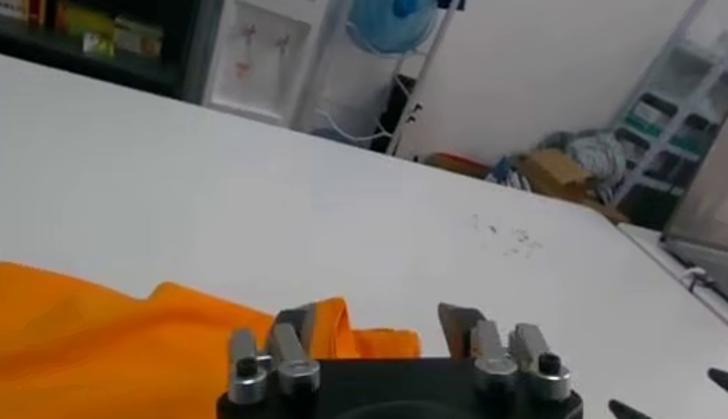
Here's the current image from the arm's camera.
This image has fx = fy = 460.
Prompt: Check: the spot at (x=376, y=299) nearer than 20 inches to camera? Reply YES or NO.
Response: YES.

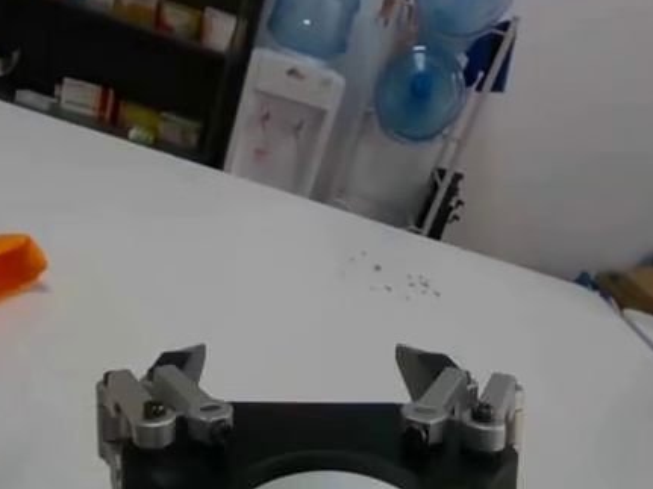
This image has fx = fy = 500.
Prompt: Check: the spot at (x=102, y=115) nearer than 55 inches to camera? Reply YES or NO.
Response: NO.

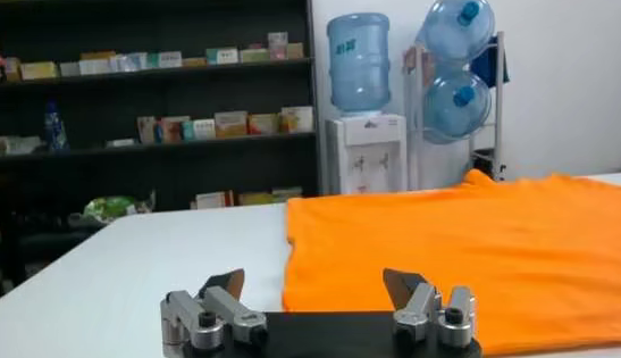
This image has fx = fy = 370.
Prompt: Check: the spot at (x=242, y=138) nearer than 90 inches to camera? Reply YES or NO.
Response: YES.

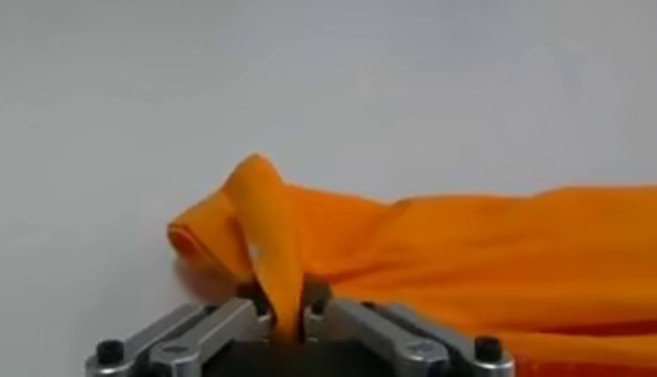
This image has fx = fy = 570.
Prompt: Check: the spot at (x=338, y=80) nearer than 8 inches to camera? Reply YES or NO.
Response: NO.

